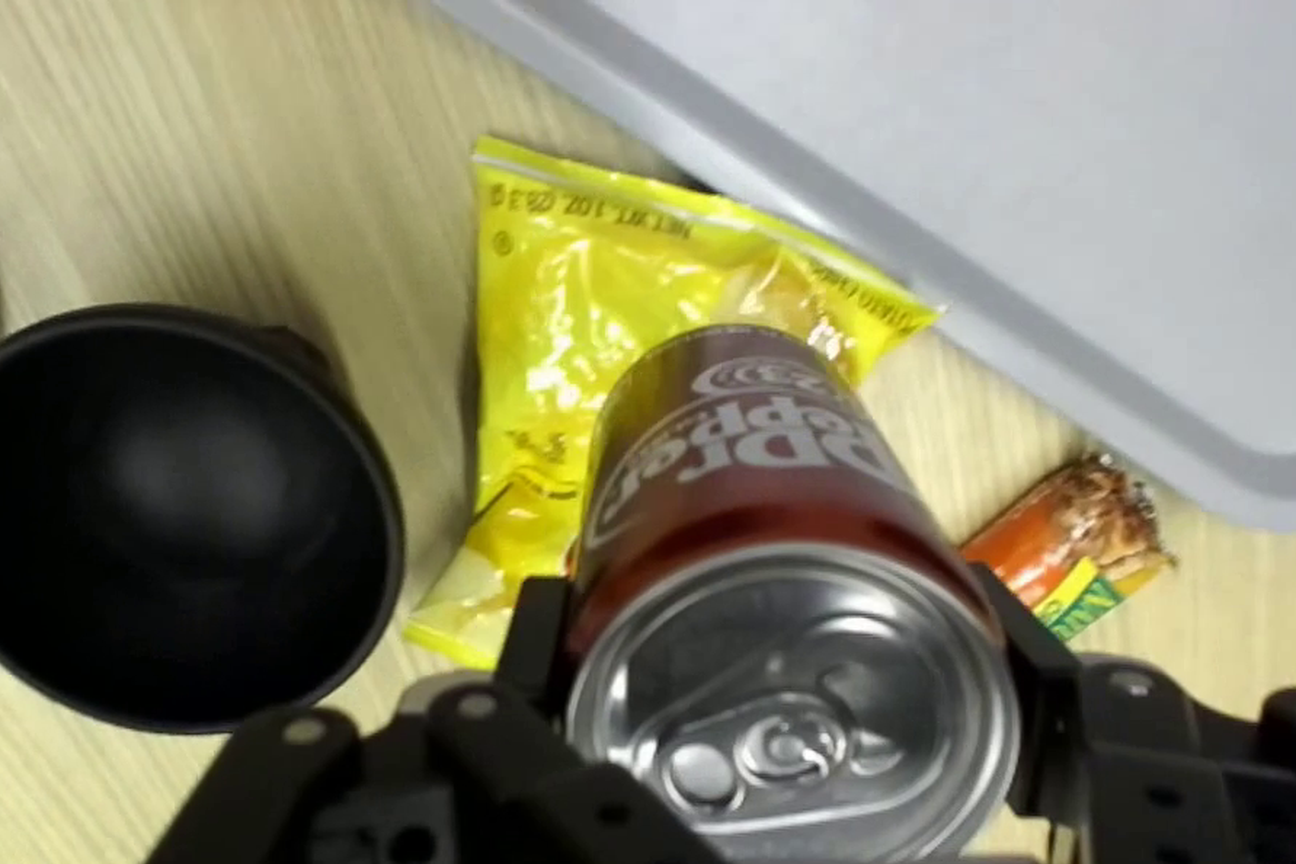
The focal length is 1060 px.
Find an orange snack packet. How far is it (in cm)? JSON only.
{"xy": [1049, 544], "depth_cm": 32.8}
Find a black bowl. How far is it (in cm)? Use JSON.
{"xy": [162, 511], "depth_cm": 32.0}
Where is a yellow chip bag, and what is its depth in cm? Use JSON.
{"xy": [562, 320], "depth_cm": 28.1}
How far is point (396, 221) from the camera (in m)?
0.298
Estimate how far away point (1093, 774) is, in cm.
9.7
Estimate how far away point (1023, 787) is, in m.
0.140
